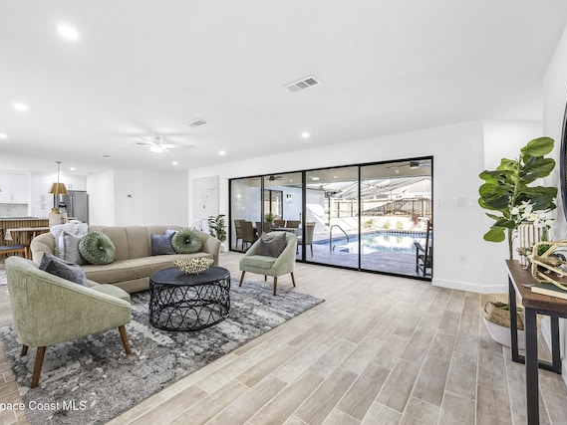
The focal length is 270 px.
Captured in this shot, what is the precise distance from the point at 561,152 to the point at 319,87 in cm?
212

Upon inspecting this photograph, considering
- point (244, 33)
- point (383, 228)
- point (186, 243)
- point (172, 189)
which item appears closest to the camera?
point (244, 33)

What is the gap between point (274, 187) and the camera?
7.20 m

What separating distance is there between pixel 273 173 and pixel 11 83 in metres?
4.76

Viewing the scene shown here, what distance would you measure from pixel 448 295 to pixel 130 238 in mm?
4861

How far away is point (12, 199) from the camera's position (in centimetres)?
839

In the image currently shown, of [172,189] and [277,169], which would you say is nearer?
[277,169]

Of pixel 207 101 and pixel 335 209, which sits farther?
pixel 335 209

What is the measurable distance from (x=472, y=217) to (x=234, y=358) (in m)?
3.97

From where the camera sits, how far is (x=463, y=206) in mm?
4215

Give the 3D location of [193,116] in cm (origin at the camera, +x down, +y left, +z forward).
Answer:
(-141, 133, 384)

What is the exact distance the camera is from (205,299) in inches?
134

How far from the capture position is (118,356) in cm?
209

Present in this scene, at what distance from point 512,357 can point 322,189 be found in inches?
194

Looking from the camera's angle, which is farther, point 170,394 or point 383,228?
point 383,228

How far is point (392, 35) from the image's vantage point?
2.13 meters

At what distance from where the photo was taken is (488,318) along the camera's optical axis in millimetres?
2554

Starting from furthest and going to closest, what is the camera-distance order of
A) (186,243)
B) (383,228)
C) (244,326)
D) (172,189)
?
(172,189)
(383,228)
(186,243)
(244,326)

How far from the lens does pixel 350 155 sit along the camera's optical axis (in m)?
5.35

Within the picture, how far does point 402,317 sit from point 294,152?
13.7ft

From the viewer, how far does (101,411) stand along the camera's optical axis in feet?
4.97

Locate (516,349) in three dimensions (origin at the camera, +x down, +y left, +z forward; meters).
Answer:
(1.08, -1.82, 2.19)

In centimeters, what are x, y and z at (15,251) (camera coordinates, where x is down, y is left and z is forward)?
(80, 554, 520)
